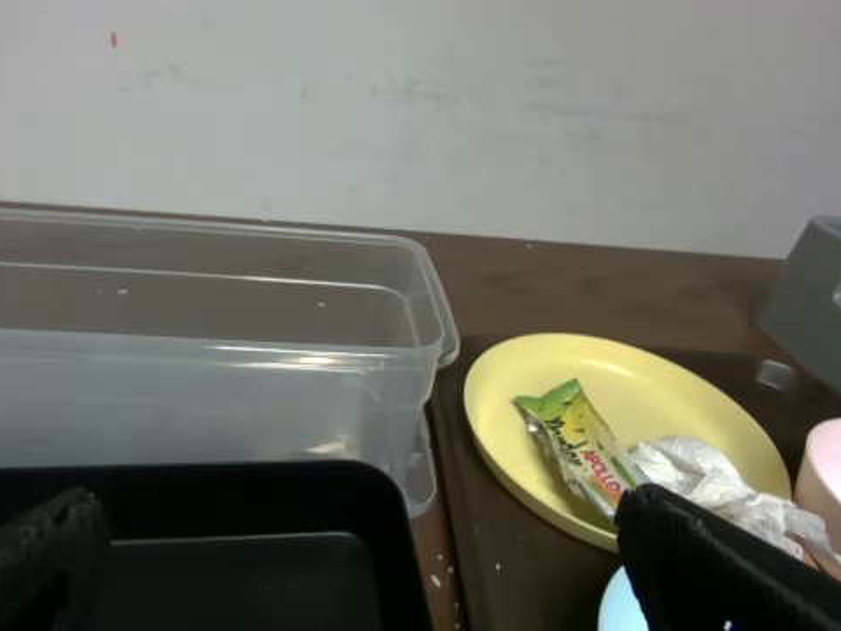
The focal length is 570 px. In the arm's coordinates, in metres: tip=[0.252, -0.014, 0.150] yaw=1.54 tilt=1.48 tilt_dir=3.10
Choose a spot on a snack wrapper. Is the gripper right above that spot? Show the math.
Snack wrapper: pixel (572, 432)
Spot straight below the gripper: below the image
Offset right in the image ≈ 0.141 m
Offset up in the image ≈ 0.185 m
Image right, in the arm's axes = (cos(yaw), sin(yaw)) = (cos(1.54), sin(1.54)) = (0.031, 1.000)
Image up, in the arm's axes = (-sin(yaw), cos(yaw)) = (-1.000, 0.031)
Move = offset right * image right + offset up * image up = 0.141 * (0.031, 1.000) + 0.185 * (-1.000, 0.031) = (-0.181, 0.147) m
Goal = tip + move = (0.252, -0.014) + (-0.181, 0.147) = (0.071, 0.133) m
Length of the move = sqrt((-0.181)^2 + 0.147^2) = 0.233 m
Lined up (within 0.02 m)? 0.233 >= 0.02, so no
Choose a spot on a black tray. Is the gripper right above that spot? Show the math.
Black tray: pixel (260, 545)
Spot straight below the gripper: below the image
Offset right in the image ≈ -0.028 m
Offset up in the image ≈ 0.109 m
Image right, in the arm's axes = (cos(yaw), sin(yaw)) = (cos(1.54), sin(1.54)) = (0.031, 1.000)
Image up, in the arm's axes = (-sin(yaw), cos(yaw)) = (-1.000, 0.031)
Move = offset right * image right + offset up * image up = -0.028 * (0.031, 1.000) + 0.109 * (-1.000, 0.031) = (-0.110, -0.025) m
Goal = tip + move = (0.252, -0.014) + (-0.110, -0.025) = (0.142, -0.039) m
Length of the move = sqrt((-0.110)^2 + (-0.025)^2) = 0.113 m
Lined up (within 0.02 m)? 0.113 >= 0.02, so no
